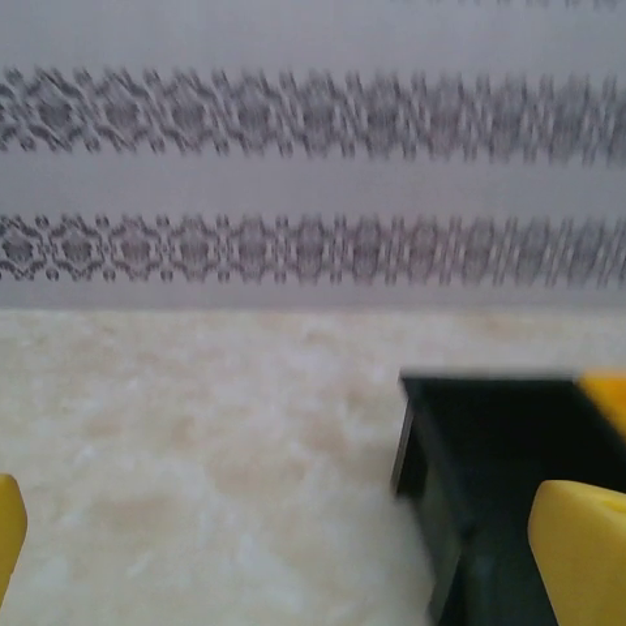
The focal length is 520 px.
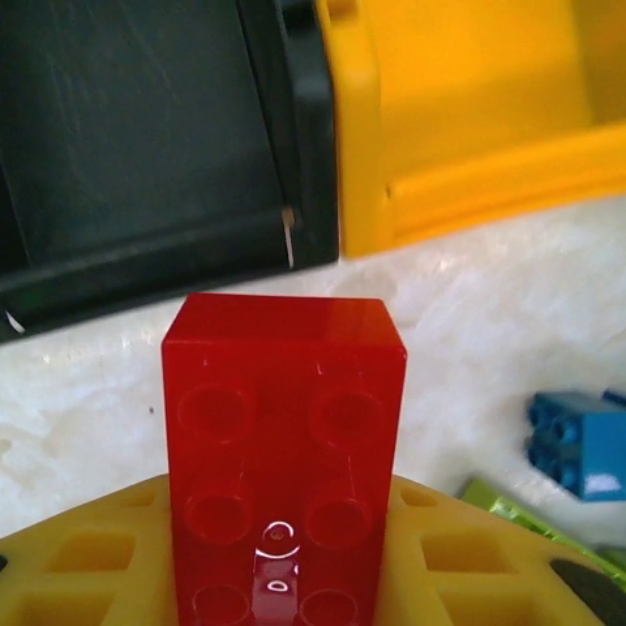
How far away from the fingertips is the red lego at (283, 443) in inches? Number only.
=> 1.0
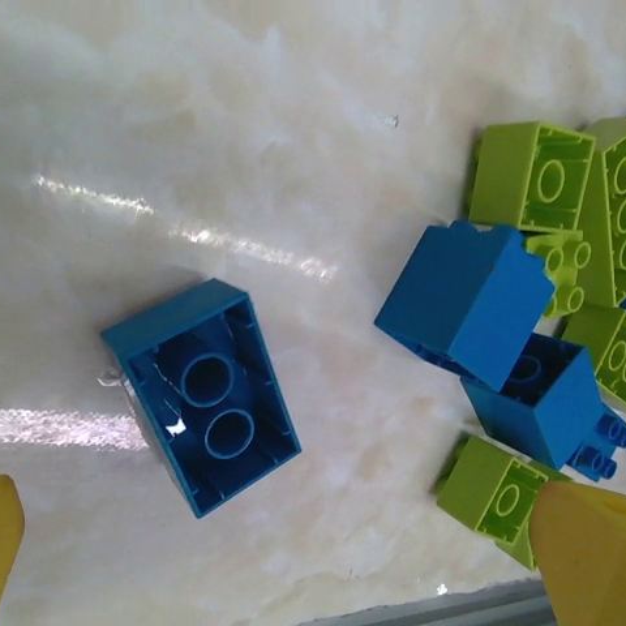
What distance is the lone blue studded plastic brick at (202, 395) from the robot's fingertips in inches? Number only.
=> 1.5
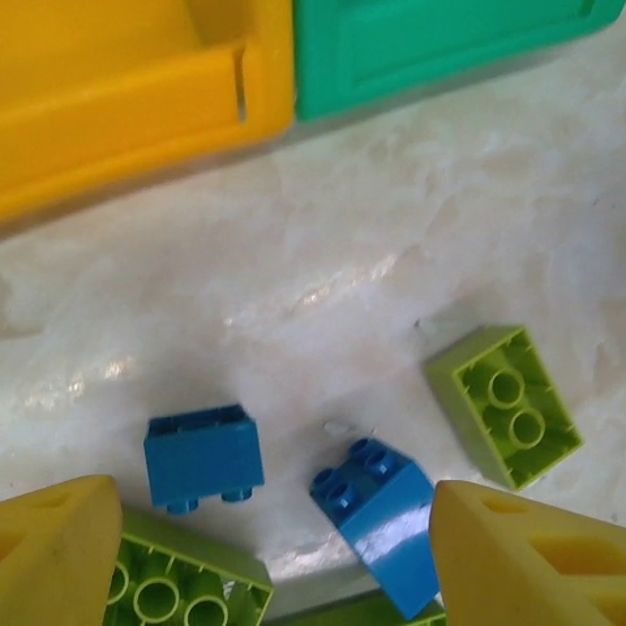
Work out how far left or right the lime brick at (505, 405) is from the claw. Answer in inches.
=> right by 3.1
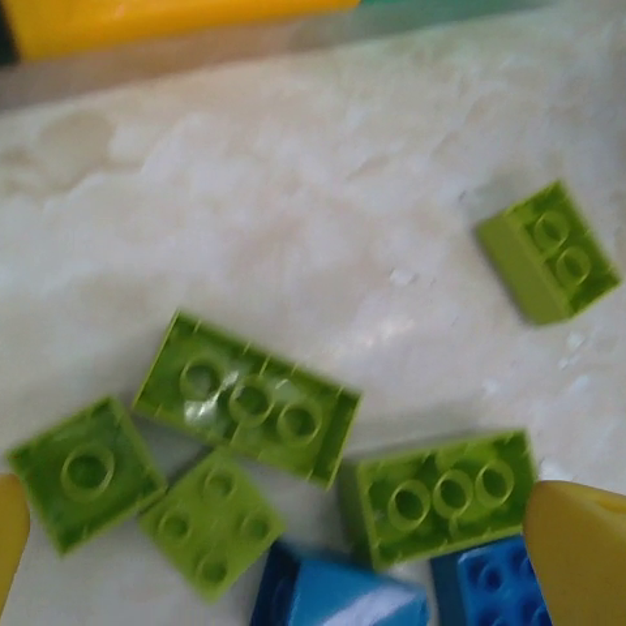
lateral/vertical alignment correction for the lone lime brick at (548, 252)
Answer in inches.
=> right by 4.1, up by 0.3
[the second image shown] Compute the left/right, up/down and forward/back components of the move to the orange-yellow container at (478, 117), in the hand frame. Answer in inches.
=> right by 3.0, up by 2.2, forward by 5.3
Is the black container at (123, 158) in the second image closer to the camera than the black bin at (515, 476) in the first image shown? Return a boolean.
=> True
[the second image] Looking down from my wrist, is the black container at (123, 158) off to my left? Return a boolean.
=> True
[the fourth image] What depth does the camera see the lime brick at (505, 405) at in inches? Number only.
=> 6.8
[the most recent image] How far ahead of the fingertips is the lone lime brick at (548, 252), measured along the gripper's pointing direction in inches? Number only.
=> 4.7
